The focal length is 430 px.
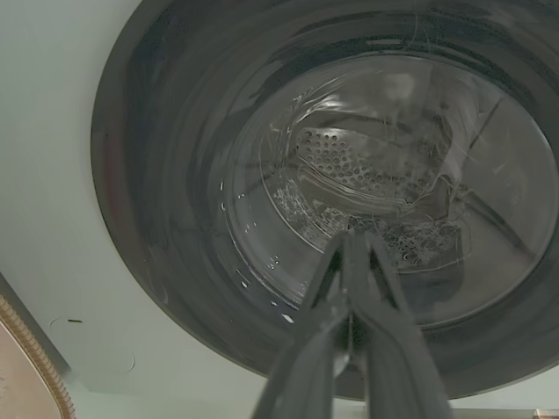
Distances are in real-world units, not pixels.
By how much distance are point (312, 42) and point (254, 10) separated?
4.6 centimetres

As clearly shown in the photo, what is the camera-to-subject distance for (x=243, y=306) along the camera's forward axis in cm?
47.5

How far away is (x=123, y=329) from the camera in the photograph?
0.544 meters

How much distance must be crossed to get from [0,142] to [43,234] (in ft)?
0.340

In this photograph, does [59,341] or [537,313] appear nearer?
[537,313]

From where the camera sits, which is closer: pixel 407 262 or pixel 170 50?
pixel 170 50

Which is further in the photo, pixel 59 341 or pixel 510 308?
pixel 59 341

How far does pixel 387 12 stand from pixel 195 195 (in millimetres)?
221

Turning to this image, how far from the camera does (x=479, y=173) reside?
1.207 feet

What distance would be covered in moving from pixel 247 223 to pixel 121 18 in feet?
0.666

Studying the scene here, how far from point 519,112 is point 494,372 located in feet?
0.943

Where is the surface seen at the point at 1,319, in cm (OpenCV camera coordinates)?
(-26.3, 10.6, 44.0)

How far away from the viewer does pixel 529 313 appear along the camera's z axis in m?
0.389

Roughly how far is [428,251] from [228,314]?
22.5cm

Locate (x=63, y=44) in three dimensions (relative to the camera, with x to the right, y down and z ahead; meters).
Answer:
(-0.168, -0.130, 0.368)

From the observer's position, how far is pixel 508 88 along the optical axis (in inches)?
11.88

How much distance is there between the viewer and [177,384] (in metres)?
0.586

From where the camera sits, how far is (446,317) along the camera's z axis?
450 mm

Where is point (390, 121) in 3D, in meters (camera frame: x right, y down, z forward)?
(0.099, -0.078, 0.375)

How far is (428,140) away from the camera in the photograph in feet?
1.232

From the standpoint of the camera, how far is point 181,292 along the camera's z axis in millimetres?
451
